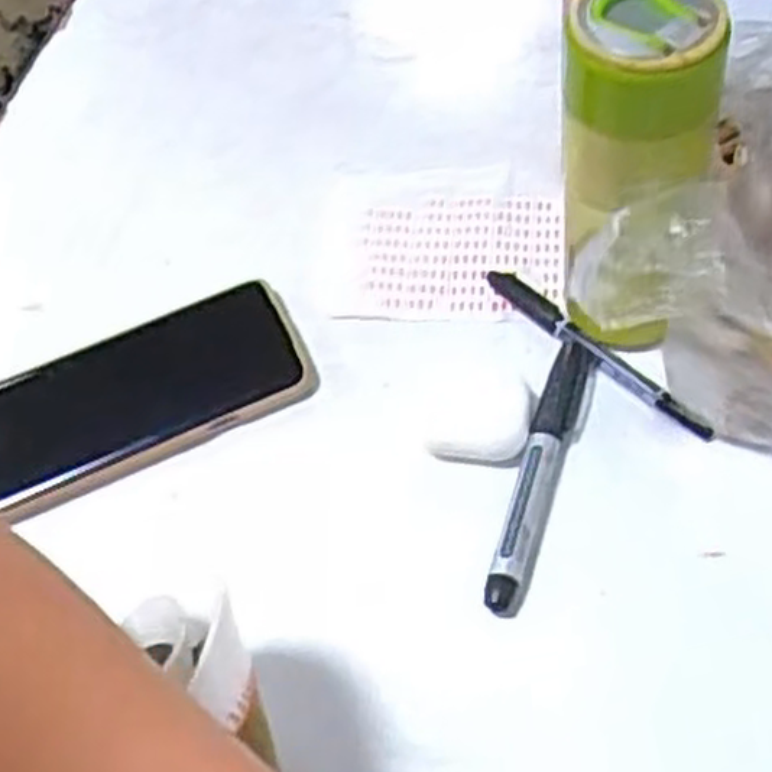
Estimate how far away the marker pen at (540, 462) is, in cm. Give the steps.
Edges: (581, 347), (493, 614)
Physical size across the line of sight ≈ 13.0 cm
Size in the image = √((581 - 493)² + (614 - 347)²) = 281 px
Focal length ≈ 1110 px
Distance = focal length × physical size / size in the image = 1110 × 13.0 / 281 = 51.4 cm
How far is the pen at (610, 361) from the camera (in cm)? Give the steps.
Edges: (487, 272), (713, 438)
Physical size across the line of sight ≈ 13.9 cm
Size in the image = √((713 - 487)² + (438 - 272)²) = 280 px
Distance = focal length × physical size / size in the image = 1110 × 13.9 / 280 = 55.1 cm
